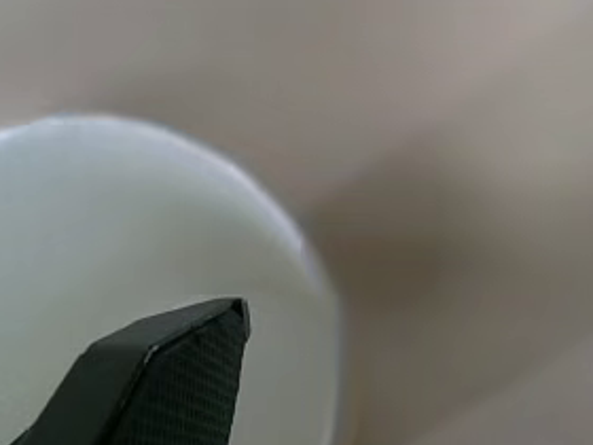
Any idea how far the spot at pixel column 407, row 134 is from the spot at pixel column 464, row 132? Answer in cm.
Answer:
Measured point to point, the spot at pixel column 407, row 134 and the spot at pixel column 464, row 132 are 1.4 cm apart.
Work out whether the spot at pixel column 464, row 132 or the spot at pixel column 30, row 159 is the more distant one.
Answer:
Looking at the spot at pixel column 464, row 132 and the spot at pixel column 30, row 159, the one further back is the spot at pixel column 464, row 132.
Distance between the spot at pixel column 30, row 159 and the spot at pixel column 494, row 354 please
Answer in cm.
Answer:
Between the spot at pixel column 30, row 159 and the spot at pixel column 494, row 354, the distance is 10.8 cm.
Camera-to-spot at pixel column 443, row 115 range? Answer in cm.
Answer:
The picture puts the spot at pixel column 443, row 115 at a depth of 20.4 cm.
Say how far the spot at pixel column 553, row 253 is from the spot at pixel column 443, row 115. Answer in cm.
Answer:
Between the spot at pixel column 553, row 253 and the spot at pixel column 443, row 115, the distance is 4.3 cm.
Check whether the distance from the camera to the spot at pixel column 566, row 58 is below 8 cm.
Answer:
nope
Compute the depth of the spot at pixel column 494, row 354 in camera coordinates. Answer in cm.
Answer:
The spot at pixel column 494, row 354 sits 18.9 cm from the camera.
